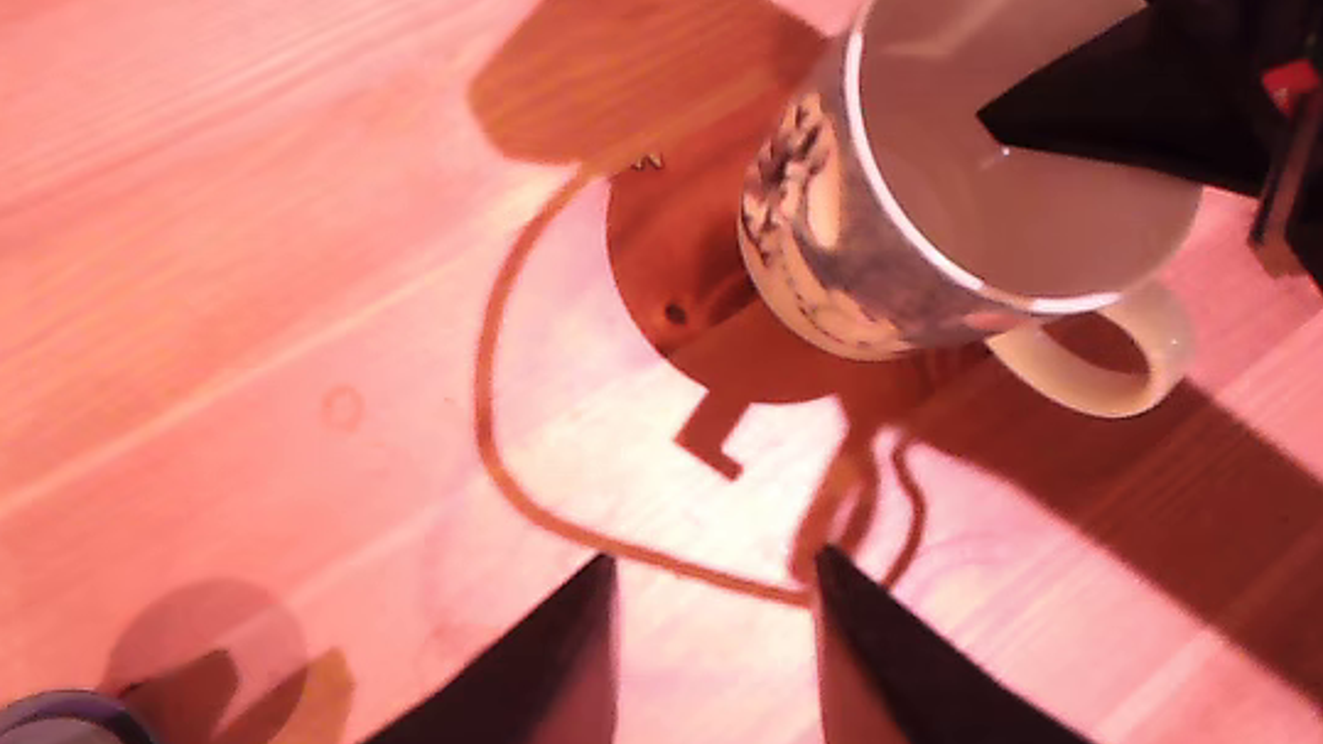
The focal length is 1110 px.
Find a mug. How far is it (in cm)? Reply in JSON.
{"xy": [897, 232], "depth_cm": 20.5}
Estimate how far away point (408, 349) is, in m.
0.26
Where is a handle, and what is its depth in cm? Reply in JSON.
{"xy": [1147, 315], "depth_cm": 23.8}
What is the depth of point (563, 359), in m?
0.27
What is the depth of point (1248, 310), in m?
0.34
